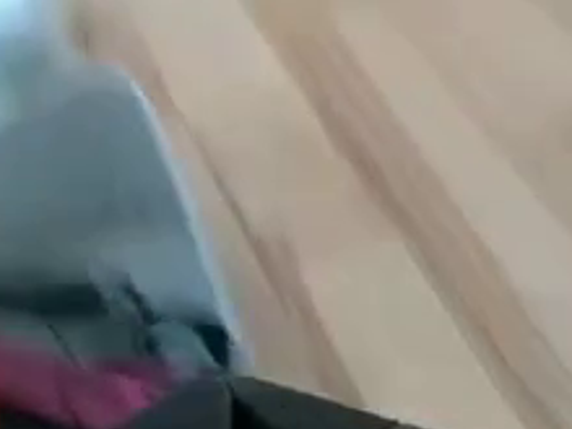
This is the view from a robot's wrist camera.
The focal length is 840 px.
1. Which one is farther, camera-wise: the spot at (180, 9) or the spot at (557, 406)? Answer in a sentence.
The spot at (180, 9) is farther.
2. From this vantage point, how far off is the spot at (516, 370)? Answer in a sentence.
It's 291 mm away.
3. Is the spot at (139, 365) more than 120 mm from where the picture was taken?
Yes.
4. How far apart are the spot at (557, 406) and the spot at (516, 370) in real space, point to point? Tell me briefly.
Close to 17 mm.
